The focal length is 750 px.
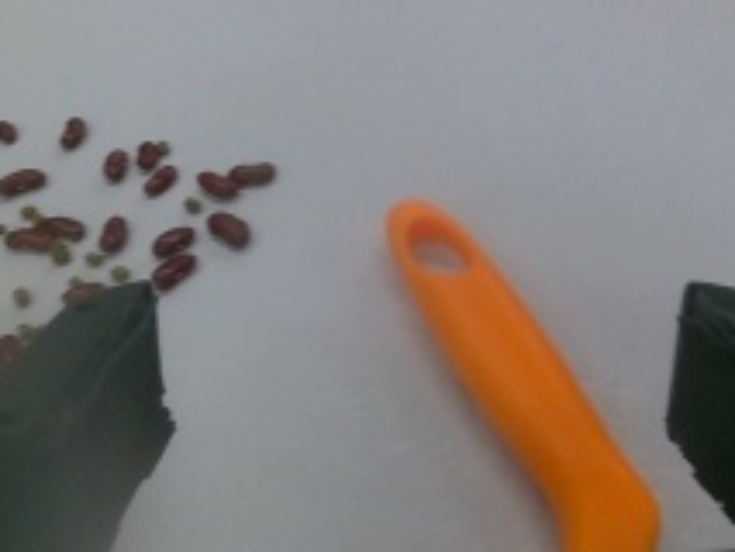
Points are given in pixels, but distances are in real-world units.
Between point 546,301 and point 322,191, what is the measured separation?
0.269 feet

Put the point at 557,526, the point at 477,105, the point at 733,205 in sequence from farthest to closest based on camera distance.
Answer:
the point at 477,105
the point at 733,205
the point at 557,526

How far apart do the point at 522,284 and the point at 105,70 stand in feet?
0.652

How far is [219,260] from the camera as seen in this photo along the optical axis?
22.8cm

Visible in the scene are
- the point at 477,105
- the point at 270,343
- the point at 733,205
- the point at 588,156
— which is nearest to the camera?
the point at 270,343

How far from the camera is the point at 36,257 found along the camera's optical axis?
23.3 cm

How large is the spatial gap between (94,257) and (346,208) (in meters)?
0.079

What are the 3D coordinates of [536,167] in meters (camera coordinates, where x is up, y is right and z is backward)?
(0.036, 0.055, -0.248)

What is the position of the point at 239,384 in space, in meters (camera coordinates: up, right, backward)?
(-0.029, -0.034, -0.196)

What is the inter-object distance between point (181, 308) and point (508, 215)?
103 millimetres

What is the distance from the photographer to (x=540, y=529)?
0.165m

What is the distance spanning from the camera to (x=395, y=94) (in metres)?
0.280

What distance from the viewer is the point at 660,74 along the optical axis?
27.7 centimetres

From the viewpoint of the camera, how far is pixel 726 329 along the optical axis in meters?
0.085

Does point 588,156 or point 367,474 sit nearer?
point 367,474

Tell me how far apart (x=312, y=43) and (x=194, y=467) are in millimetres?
193

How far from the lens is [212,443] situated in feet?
0.606

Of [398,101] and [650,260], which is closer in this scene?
[650,260]

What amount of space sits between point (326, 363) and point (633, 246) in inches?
3.80

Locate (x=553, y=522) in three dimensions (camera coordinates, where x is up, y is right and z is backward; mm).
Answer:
(-54, 41, -166)

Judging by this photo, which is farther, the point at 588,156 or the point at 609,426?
the point at 588,156

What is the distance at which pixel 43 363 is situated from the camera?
75 millimetres

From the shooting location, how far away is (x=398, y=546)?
6.48 inches
